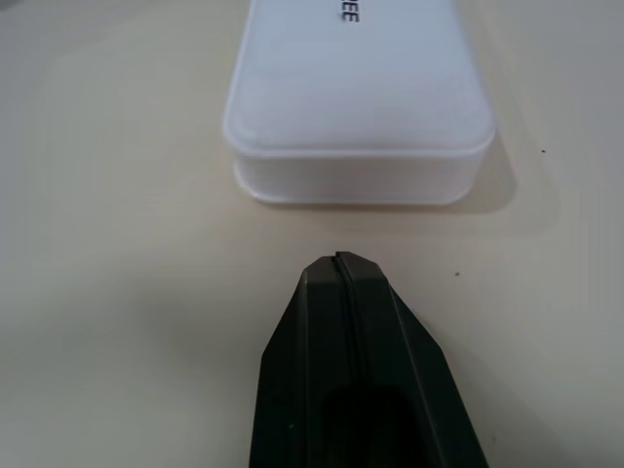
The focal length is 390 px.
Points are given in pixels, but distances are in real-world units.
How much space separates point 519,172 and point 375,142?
0.189ft

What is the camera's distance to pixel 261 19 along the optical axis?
116 millimetres

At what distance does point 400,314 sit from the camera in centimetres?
6.7

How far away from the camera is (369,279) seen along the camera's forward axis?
0.073 meters

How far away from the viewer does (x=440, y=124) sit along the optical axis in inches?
3.66

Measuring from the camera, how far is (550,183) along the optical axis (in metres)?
0.117

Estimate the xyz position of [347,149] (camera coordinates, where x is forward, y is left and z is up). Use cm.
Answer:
(9.1, -1.0, 2.0)

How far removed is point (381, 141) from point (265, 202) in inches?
1.57

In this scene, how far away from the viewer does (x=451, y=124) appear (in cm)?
9.3

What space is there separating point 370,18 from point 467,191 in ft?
0.194

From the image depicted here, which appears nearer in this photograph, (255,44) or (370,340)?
(370,340)

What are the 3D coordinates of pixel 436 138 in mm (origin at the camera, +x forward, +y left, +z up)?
(91, -31, 23)

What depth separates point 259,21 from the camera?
0.380 ft

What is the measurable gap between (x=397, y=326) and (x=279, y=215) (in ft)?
0.191

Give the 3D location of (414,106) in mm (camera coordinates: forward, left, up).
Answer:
(96, -27, 32)

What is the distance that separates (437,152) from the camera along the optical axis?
91mm

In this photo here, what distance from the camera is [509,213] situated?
0.111 metres

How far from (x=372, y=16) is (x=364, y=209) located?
0.191 ft
